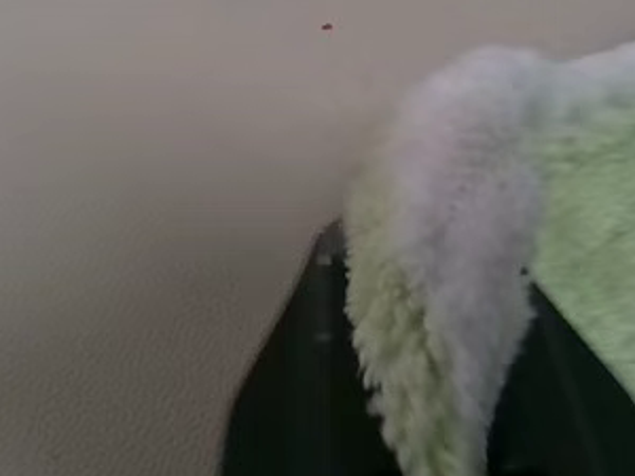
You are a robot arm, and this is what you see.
dist pixel (475, 280) to pixel (284, 68) (cm)?
Answer: approximately 6.7 centimetres
For this image, is the camera closer to pixel (339, 267) or not, when compared with pixel (284, 68)? Write 1 for yes and 0 for no.
Answer: 1
How far away does pixel (174, 43) sit from the point where this was shot (cm)?
Answer: approximately 12.6 centimetres
Next, the distance between pixel (77, 424) and pixel (303, 371). Answer in cm.
Answer: approximately 3.9 centimetres
Give the depth of pixel (475, 280) relative to the camera. Answer in cm.
Answer: approximately 6.9 centimetres
